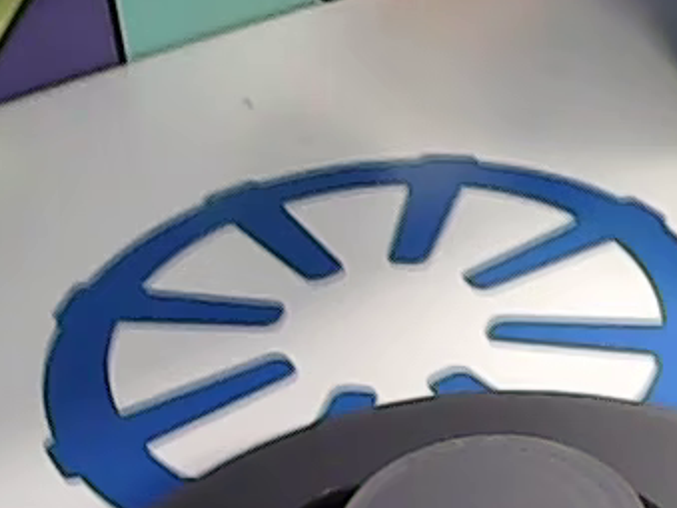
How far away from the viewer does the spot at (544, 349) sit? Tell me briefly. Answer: 6.4 inches, roughly.
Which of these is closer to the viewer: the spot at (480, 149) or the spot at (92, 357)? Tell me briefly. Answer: The spot at (92, 357) is nearer.
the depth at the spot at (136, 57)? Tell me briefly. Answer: Close to 10.2 inches.
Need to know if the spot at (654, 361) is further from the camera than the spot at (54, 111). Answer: No
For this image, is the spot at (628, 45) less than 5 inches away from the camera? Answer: No
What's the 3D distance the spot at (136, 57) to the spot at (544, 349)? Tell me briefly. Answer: It's about 5.1 inches.
